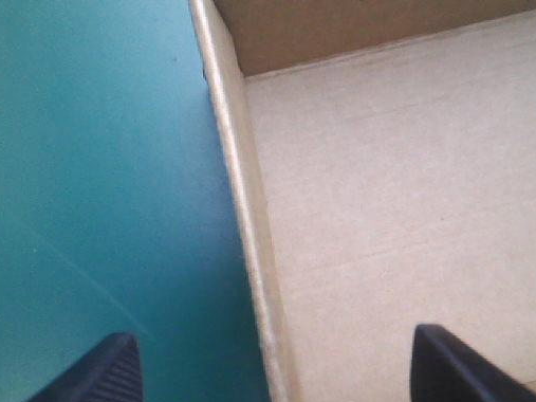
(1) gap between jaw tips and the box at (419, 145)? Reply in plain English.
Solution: Measured from the fingertips, the box at (419, 145) is 17.4cm away.
